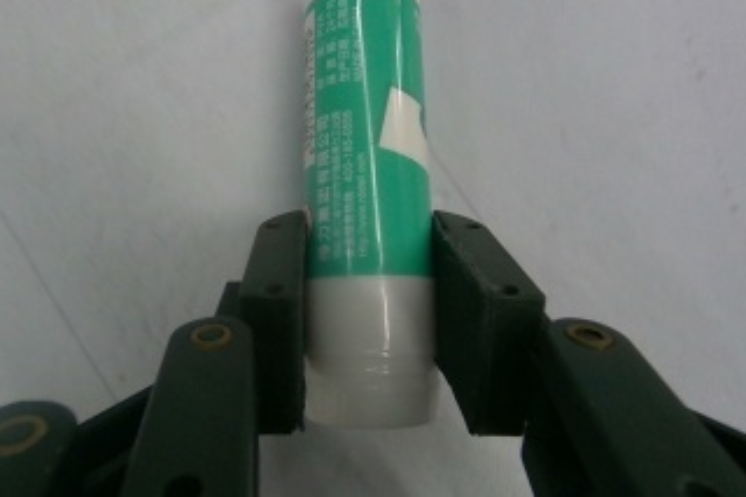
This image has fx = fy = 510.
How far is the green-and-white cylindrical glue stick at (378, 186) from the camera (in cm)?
8.6
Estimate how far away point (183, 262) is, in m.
0.12
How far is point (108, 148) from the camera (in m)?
0.12
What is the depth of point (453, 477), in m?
0.12
